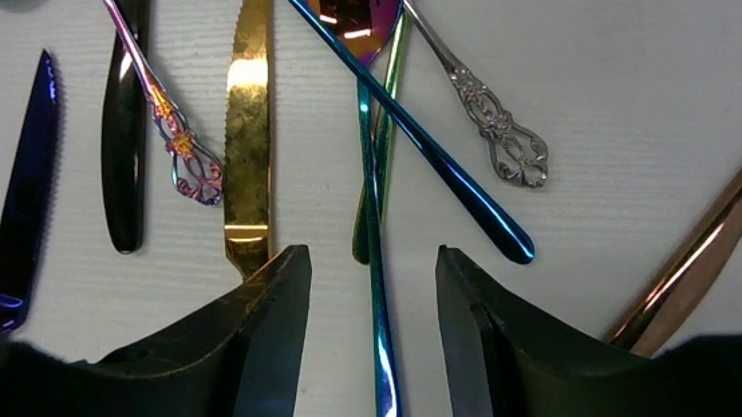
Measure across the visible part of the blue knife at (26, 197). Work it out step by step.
Physical size ≈ 1.8 cm
Opposite edges: (7, 193), (50, 204)
Size in the image = √((50 - 7)² + (204 - 193)²) = 44 px
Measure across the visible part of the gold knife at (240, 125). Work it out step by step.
Physical size ≈ 1.8 cm
Opposite edges: (225, 125), (270, 125)
Size in the image = 270 - 225 = 45 px
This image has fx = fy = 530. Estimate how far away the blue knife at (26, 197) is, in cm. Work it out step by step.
Distance = focal length × physical size / size in the image = 530 × 1.8 / 44 = 21.7 cm
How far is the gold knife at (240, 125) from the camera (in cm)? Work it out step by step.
Distance = focal length × physical size / size in the image = 530 × 1.8 / 45 = 21.2 cm
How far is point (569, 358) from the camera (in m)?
0.07
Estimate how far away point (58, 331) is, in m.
0.22
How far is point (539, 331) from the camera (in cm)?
8.3
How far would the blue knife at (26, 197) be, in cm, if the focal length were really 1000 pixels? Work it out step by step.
Distance = focal length × physical size / size in the image = 1000 × 1.8 / 44 = 40.9 cm
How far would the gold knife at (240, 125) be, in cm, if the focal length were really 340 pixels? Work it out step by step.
Distance = focal length × physical size / size in the image = 340 × 1.8 / 45 = 13.6 cm
